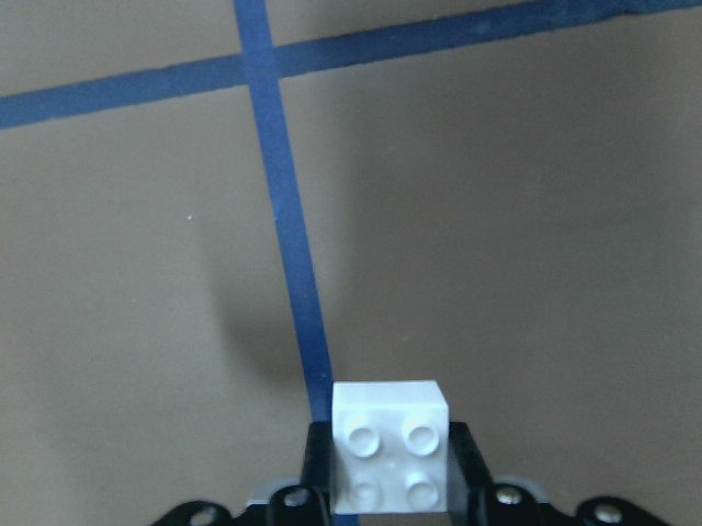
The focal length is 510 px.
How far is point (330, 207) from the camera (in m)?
0.177
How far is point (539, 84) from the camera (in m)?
0.172
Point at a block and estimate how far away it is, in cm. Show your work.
Position in the image: (388, 424)
Opposite edges: (335, 447), (446, 447)
Size in pixels = 446 - 335 = 111 px
Actual size ≈ 3.1 cm
Distance = focal length · actual size / size in pixels = 510 · 3.1 / 111 = 14.2 cm
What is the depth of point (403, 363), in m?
0.184
